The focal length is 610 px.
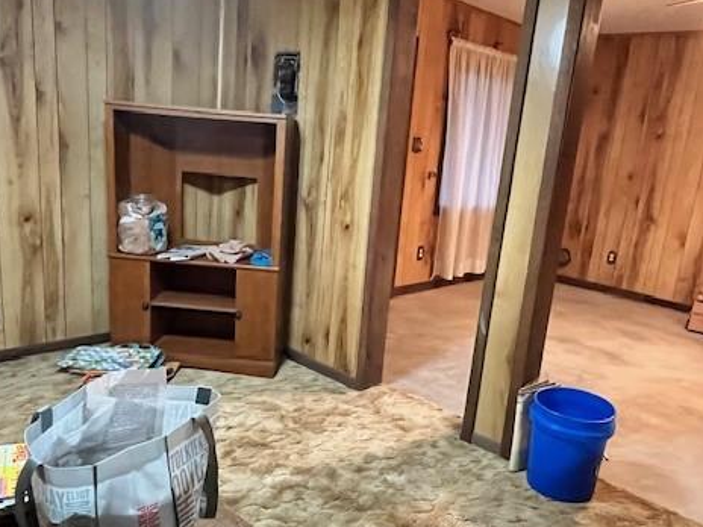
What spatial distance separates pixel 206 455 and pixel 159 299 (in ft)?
8.03

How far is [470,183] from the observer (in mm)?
5274

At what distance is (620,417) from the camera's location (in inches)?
118

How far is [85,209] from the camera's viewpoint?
3217 millimetres

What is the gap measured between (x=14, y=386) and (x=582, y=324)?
3819 mm

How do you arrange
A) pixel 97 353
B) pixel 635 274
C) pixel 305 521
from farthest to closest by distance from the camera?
pixel 635 274, pixel 97 353, pixel 305 521

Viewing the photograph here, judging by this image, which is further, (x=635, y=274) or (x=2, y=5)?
(x=635, y=274)

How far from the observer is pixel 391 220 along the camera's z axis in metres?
2.97

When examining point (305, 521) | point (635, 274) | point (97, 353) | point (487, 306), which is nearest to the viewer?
point (305, 521)

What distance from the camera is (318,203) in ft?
10.5

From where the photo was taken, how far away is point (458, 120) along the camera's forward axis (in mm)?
4990

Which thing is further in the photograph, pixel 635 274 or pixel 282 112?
pixel 635 274

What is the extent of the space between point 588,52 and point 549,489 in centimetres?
160

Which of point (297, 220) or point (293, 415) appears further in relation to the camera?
point (297, 220)

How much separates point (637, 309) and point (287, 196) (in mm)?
3583

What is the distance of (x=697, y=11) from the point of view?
14.3 feet

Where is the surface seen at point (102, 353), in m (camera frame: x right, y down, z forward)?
(-1.27, 0.46, 3.07)

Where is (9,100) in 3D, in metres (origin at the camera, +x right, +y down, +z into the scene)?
(-1.58, -0.75, 2.87)

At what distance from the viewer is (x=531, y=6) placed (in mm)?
2260

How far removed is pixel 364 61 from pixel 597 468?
2.03 metres

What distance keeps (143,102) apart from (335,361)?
1.75 meters

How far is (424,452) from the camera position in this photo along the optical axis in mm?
2469

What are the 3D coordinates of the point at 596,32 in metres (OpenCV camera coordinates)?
(0.89, -0.83, 2.23)
